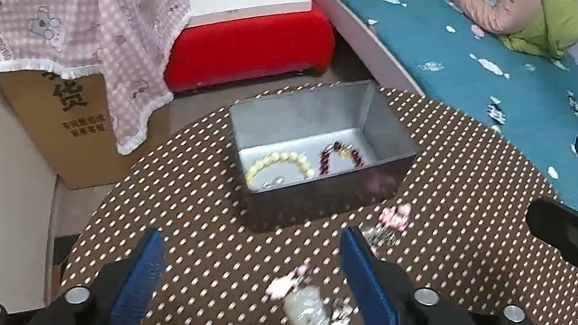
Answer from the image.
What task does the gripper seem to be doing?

Sorting jewellery into a container

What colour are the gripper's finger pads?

The gripper's finger pads are blue.

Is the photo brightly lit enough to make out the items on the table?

Yes, the lighting is bright enough to see them, though the image is a little soft.

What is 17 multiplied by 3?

Fifty-one

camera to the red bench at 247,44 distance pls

131 centimetres.

